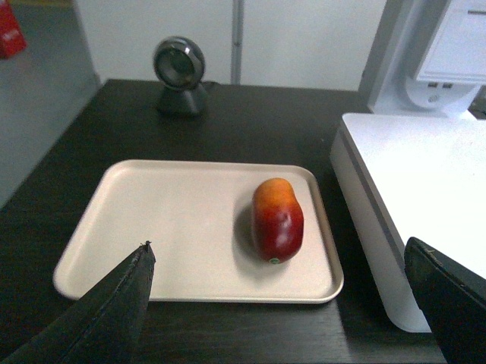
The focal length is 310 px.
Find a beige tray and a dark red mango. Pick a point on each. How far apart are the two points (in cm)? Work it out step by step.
Beige tray: at (153, 228), depth: about 37.1 cm
Dark red mango: at (277, 220), depth: about 31.9 cm
Offset in the image plane: about 14.8 cm
Depth offset = 37.1 - 31.9 = 5.2 cm
Distance = sqrt(offset in the image plane^2 + depth offset^2) = sqrt(14.8^2 + 5.2^2) = 15.7 cm
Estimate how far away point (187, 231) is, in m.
0.37
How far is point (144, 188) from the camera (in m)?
0.42
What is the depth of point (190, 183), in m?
0.44
